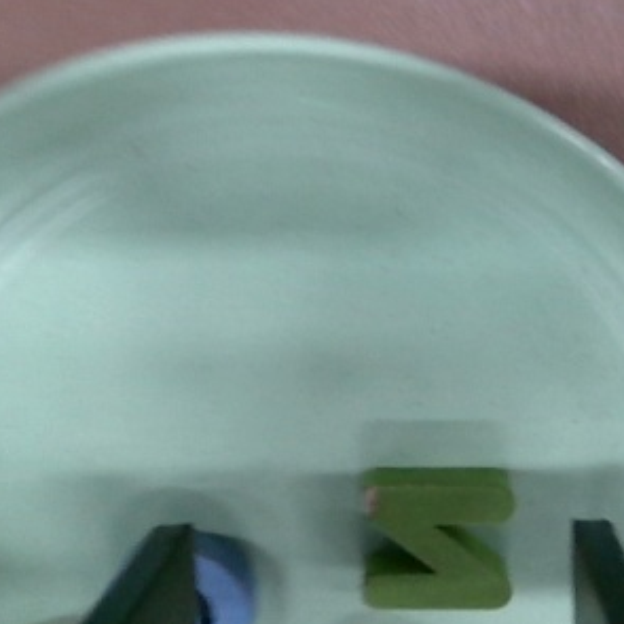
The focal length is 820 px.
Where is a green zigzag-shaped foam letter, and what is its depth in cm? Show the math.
Position in the image: (436, 538)
Opposite edges: (439, 468), (439, 608)
Size in pixels = 608 - 468 = 140 px
True size ≈ 2.9 cm
Depth = focal length · true size / size in pixels = 820 · 2.9 / 140 = 17.0 cm
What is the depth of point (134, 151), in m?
0.157
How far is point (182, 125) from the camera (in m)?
0.156
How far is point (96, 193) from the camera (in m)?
0.160
